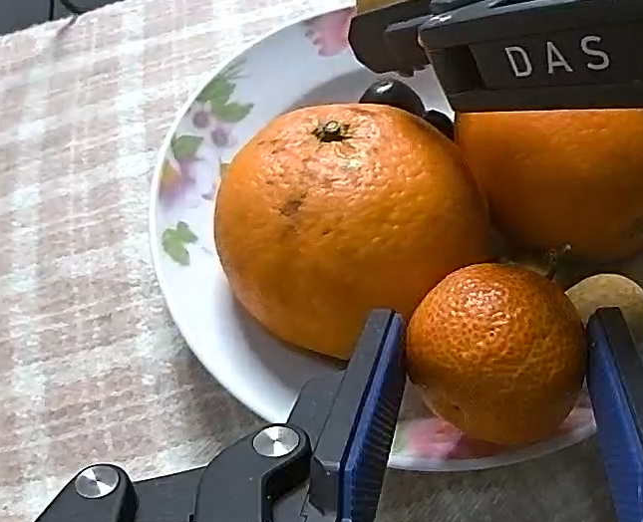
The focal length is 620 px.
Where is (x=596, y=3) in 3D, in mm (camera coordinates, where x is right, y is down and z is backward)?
(38, -37, -75)

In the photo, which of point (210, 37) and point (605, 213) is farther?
point (210, 37)

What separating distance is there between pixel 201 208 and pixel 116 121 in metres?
0.09

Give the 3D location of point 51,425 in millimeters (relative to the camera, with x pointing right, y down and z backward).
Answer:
(-90, 54, -181)

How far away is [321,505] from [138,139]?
0.20m

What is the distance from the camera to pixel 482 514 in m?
0.15

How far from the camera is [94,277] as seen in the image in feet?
0.69

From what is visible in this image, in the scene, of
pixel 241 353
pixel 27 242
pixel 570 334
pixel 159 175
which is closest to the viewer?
pixel 570 334

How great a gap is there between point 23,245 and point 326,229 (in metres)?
0.14

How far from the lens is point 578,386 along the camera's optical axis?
11.0cm

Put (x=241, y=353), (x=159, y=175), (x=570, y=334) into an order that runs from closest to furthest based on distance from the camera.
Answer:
(x=570, y=334) → (x=241, y=353) → (x=159, y=175)

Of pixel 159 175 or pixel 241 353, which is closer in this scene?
pixel 241 353

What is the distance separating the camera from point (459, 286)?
11.7 centimetres

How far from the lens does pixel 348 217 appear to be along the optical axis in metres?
0.14

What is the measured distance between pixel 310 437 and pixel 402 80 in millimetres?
164

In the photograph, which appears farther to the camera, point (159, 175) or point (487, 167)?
point (159, 175)

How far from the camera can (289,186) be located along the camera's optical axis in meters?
0.14

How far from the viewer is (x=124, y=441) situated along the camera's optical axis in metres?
0.18

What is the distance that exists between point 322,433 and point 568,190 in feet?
0.32

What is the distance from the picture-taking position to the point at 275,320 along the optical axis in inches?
5.99

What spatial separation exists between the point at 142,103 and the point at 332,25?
3.60 inches

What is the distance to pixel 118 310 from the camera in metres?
0.20

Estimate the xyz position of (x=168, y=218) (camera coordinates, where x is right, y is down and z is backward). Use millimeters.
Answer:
(-46, -11, -181)
